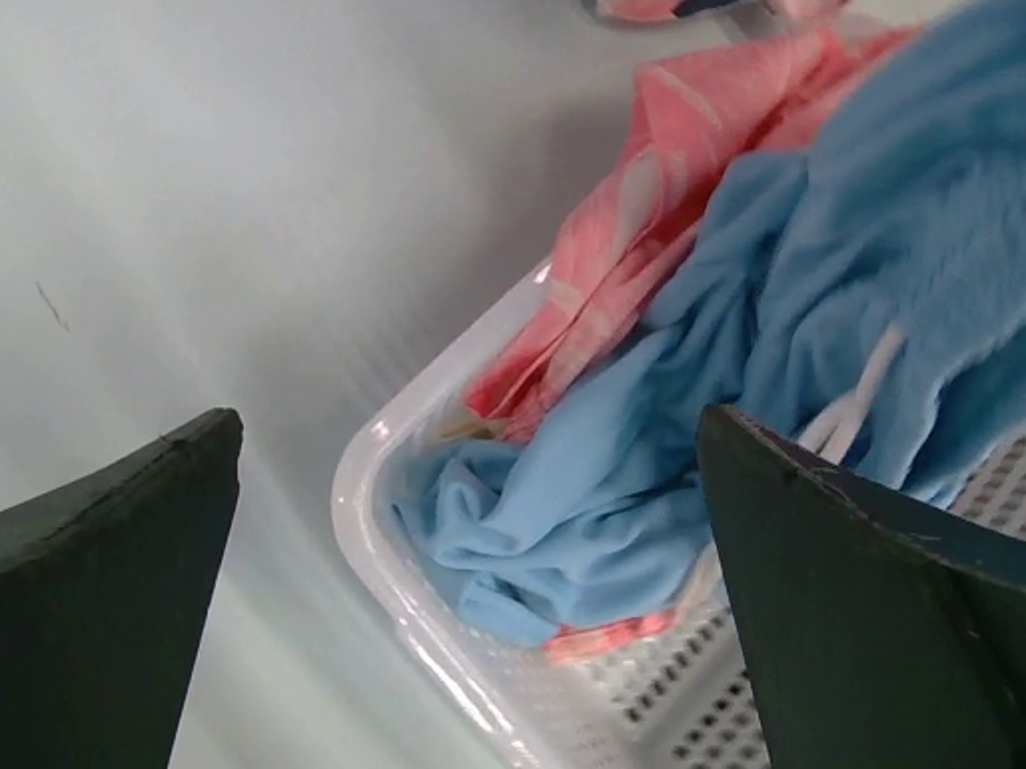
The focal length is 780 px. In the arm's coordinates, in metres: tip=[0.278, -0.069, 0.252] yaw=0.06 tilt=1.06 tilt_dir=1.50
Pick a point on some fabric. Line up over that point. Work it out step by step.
Fabric: at (717, 104)
Going straight down, the gripper lands at: (386, 446)
Error right in the picture ≈ 0.138 m
Error up in the picture ≈ 0.142 m
Picture right, in the arm's axes = (cos(yaw), sin(yaw)) = (cos(0.06), sin(0.06)) = (0.998, 0.060)
Picture up, in the arm's axes = (-sin(yaw), cos(yaw)) = (-0.060, 0.998)
Move = error right * picture right + error up * picture up = 0.138 * (0.998, 0.060) + 0.142 * (-0.060, 0.998) = (0.129, 0.150) m
Goal = tip + move = (0.278, -0.069) + (0.129, 0.150) = (0.407, 0.081) m
Length of the move = sqrt(0.129^2 + 0.150^2) = 0.198 m
Lined up already (within 0.02 m)? 0.198 >= 0.02, so no
